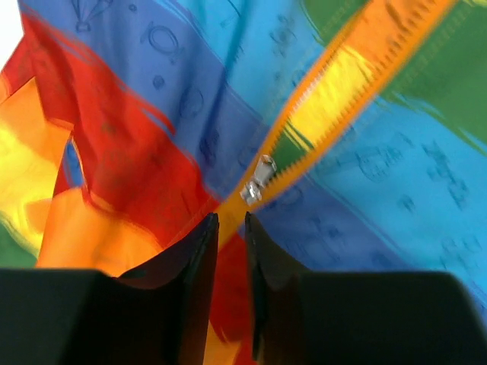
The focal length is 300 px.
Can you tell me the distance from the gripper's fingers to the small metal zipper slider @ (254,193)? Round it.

0.03 m.

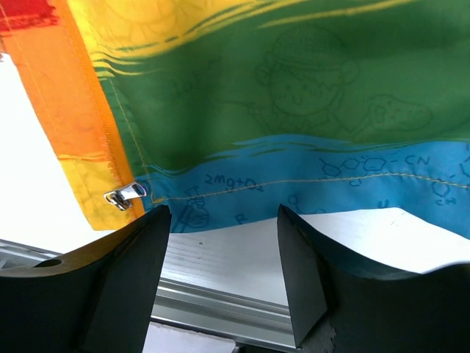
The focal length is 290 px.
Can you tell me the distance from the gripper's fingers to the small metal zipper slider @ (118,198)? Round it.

0.06 m.

